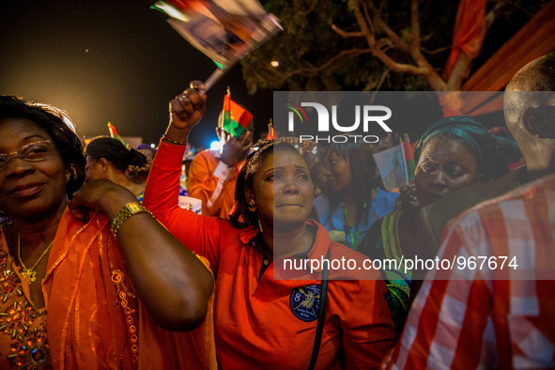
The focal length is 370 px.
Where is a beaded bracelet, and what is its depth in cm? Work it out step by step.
Position in the image: (126, 215)
Edge pixels: (110, 227), (142, 205)
Size in the image = sqrt((142 - 110)^2 + (227 - 205)^2) = 39 px
Actual size ≈ 6.9 cm
Distance from the camera = focal length * actual size / size in the image = 370 * 6.9 / 39 = 65.5 cm
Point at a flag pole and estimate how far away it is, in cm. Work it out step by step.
Position in the image: (405, 161)
Edge pixels: (401, 138), (408, 184)
Size in the image = sqrt((408 - 401)^2 + (184 - 138)^2) = 47 px
Actual size ≈ 14.7 cm
Distance from the camera = focal length * actual size / size in the image = 370 * 14.7 / 47 = 115.7 cm
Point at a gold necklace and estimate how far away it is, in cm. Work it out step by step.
Position in the image: (26, 269)
Edge pixels: (18, 233), (31, 282)
Size in the image = sqrt((31 - 18)^2 + (282 - 233)^2) = 51 px
Actual size ≈ 9.9 cm
Distance from the camera = focal length * actual size / size in the image = 370 * 9.9 / 51 = 71.8 cm
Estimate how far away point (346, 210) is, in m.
1.427
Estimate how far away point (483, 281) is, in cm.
48.7
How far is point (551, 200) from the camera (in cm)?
46.8
